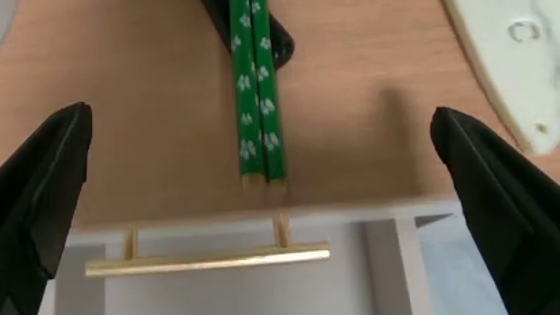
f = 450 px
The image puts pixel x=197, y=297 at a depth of 540 mm.
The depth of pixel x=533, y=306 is 92 mm.
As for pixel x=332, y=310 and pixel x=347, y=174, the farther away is pixel x=332, y=310.
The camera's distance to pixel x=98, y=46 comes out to 171 mm.
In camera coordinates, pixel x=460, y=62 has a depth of 169 mm.
